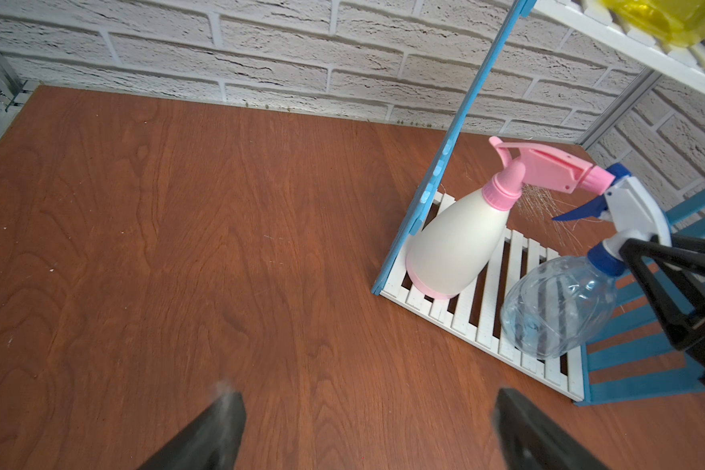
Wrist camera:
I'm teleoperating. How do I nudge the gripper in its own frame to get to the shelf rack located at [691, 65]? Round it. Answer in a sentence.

The fingertips will meet the shelf rack located at [691, 65] after a gripper-frame move of 0.21 metres right, 0.11 metres up and 0.15 metres forward.

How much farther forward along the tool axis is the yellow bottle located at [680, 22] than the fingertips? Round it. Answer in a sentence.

The remaining forward travel before the fingers are even with the yellow bottle located at [680, 22] is 0.17 metres.

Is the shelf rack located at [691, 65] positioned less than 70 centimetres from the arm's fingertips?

Yes.

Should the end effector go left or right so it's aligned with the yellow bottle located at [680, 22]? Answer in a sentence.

To reach the yellow bottle located at [680, 22], the hand has to go right.

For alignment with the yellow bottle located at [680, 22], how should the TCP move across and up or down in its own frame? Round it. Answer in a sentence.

The alignment correction needed for the yellow bottle located at [680, 22] in the end effector's frame is 0.21 metres right and 0.13 metres up.

